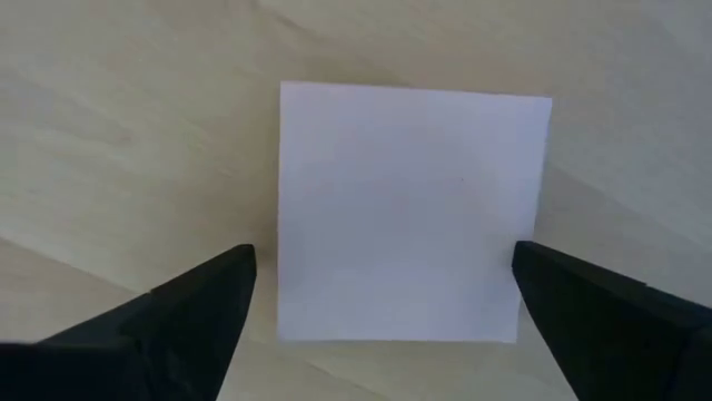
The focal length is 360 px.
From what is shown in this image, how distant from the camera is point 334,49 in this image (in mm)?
101

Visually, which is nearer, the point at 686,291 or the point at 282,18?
the point at 282,18

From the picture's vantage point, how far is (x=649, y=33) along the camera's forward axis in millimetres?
103

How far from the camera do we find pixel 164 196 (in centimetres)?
10.8

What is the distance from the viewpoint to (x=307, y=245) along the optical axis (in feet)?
0.355

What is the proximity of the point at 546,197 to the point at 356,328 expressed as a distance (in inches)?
2.86

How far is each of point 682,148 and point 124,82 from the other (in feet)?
0.549

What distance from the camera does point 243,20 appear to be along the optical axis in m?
0.098

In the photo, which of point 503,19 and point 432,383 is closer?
point 503,19

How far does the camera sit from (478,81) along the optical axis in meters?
0.104

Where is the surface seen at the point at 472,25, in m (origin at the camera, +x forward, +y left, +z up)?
(0.100, -0.033, 0.049)

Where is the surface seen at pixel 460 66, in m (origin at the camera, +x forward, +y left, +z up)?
(0.103, -0.030, 0.039)

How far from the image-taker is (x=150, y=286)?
0.374 feet

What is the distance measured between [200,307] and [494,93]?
0.095 metres

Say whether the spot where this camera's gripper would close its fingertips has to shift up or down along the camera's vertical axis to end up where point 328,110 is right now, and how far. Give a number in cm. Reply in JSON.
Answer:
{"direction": "up", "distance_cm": 4.4}

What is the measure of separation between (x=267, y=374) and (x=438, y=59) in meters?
0.115

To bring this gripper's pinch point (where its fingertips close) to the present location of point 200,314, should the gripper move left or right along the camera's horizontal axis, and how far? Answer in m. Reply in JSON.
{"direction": "left", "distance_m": 0.042}

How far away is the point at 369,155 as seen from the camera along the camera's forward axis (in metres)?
0.103

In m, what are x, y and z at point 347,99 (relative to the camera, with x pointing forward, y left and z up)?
(0.100, 0.002, 0.028)

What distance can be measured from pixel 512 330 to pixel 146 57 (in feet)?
0.456

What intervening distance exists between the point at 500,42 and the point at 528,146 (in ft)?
0.101

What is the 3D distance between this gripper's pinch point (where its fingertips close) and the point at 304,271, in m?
0.026

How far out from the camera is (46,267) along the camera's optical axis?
0.111 meters

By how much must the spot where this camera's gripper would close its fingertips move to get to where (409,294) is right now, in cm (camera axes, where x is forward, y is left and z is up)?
(0.4, -0.7, -1.1)

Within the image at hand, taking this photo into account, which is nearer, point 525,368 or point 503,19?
point 503,19
